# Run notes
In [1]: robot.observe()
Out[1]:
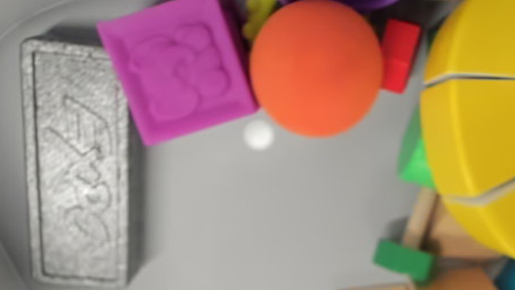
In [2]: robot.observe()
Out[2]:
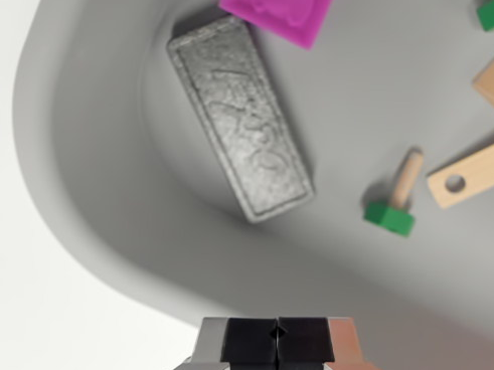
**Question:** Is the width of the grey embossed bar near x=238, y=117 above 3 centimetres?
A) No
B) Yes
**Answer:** B)

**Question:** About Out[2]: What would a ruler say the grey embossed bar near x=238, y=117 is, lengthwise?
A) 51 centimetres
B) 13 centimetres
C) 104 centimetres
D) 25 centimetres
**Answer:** B)

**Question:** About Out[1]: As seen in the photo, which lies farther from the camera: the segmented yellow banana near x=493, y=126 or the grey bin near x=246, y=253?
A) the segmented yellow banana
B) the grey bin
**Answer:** B)

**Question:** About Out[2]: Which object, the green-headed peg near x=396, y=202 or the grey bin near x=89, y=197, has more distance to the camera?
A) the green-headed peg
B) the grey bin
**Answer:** A)

